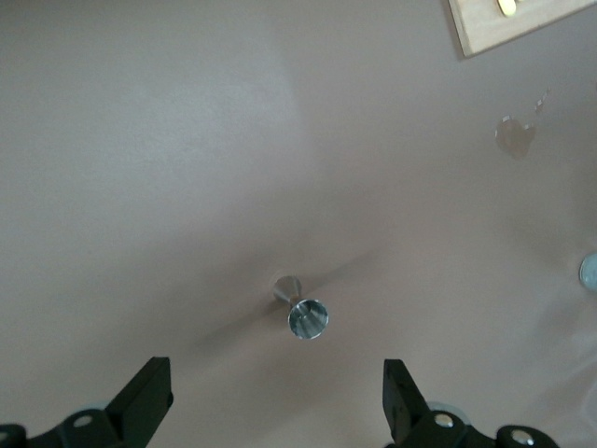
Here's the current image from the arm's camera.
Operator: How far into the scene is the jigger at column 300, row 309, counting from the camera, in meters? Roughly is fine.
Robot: approximately 0.45 meters
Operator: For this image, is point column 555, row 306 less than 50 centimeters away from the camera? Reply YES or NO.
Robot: NO
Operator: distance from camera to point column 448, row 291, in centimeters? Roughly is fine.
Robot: approximately 60 centimeters
